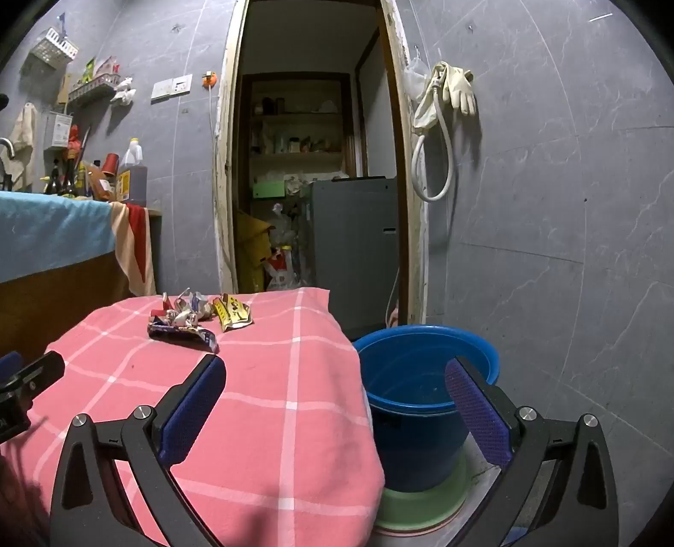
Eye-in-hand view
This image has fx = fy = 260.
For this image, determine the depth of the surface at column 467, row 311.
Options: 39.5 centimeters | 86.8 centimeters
86.8 centimeters
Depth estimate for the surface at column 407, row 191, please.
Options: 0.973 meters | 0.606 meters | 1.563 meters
0.973 meters
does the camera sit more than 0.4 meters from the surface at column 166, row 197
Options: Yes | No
Yes
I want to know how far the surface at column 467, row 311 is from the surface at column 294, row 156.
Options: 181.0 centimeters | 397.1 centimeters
181.0 centimeters
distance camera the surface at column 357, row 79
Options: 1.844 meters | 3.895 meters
1.844 meters
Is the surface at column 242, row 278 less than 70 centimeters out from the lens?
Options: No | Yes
No
